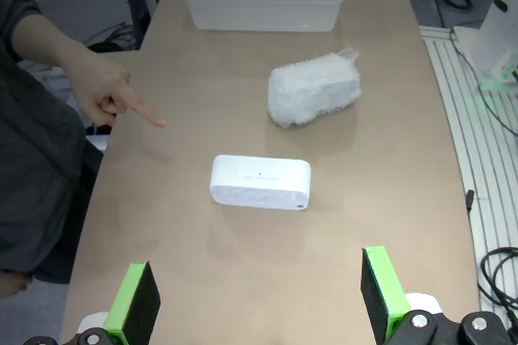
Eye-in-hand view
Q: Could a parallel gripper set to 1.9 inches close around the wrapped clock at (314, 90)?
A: No.
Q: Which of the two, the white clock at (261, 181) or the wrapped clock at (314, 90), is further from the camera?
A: The wrapped clock, it's more distant.
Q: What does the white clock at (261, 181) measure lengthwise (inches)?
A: Best guess, 5.1 inches.
